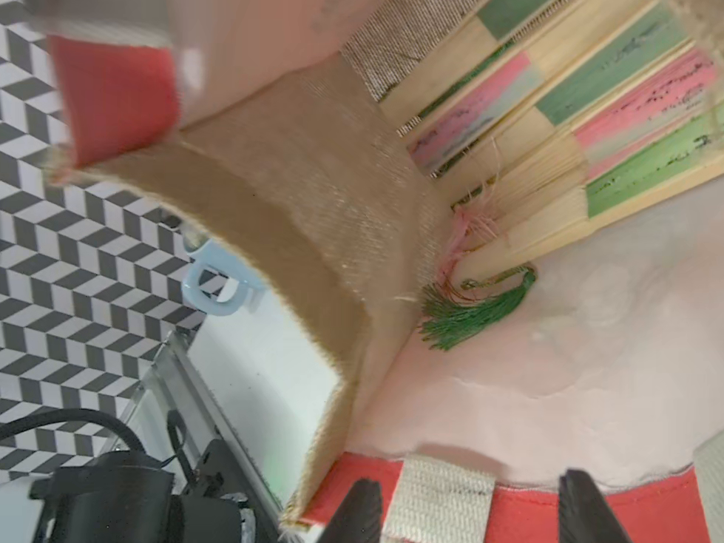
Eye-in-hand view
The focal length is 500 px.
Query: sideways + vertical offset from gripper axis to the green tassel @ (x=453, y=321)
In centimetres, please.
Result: right by 2.6 cm; down by 12.1 cm
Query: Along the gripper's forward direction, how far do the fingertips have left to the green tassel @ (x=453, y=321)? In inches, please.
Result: 8.0 in
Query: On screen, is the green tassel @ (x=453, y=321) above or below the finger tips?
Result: above
